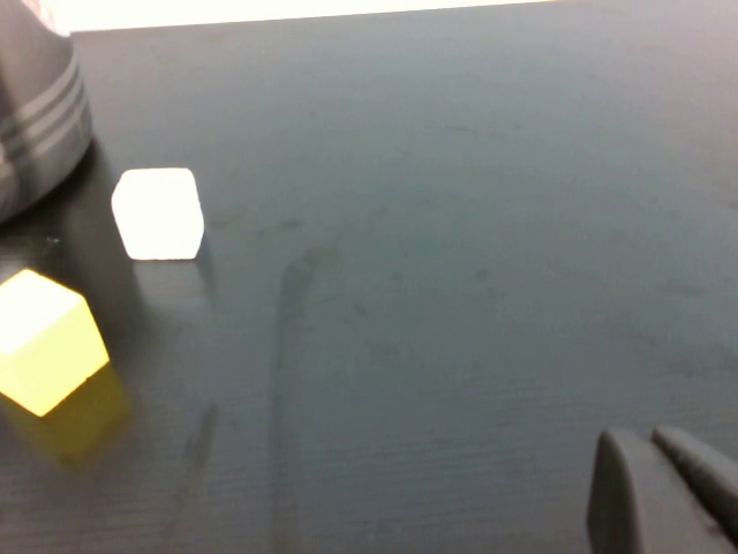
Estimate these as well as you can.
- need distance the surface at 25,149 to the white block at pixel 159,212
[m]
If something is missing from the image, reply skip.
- 0.094 m
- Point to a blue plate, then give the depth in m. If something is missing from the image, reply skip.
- skip
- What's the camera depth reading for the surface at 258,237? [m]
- 0.393 m
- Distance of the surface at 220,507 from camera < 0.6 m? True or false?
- True
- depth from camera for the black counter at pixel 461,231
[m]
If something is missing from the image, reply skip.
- 0.392 m
